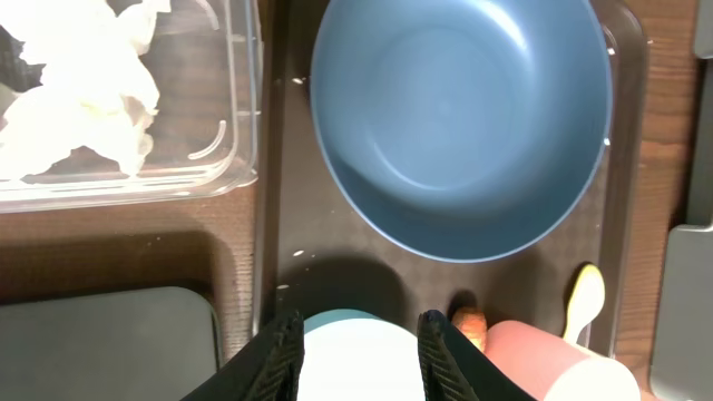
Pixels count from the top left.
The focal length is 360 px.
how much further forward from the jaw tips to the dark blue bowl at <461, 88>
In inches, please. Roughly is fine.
Roughly 8 inches.
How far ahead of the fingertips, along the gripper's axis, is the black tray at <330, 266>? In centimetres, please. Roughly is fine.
14 centimetres along the approach axis.
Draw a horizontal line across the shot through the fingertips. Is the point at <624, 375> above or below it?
In the shot, the point at <624, 375> is below the fingertips.
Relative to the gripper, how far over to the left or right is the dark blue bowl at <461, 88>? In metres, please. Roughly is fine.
My estimate is 0.08 metres right.
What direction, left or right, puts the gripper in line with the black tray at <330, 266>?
left
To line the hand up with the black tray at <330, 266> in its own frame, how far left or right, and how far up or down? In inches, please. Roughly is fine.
The gripper should go 1 inch left and 3 inches down.
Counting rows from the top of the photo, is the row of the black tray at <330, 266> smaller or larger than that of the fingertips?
The row number is smaller for the black tray at <330, 266>.
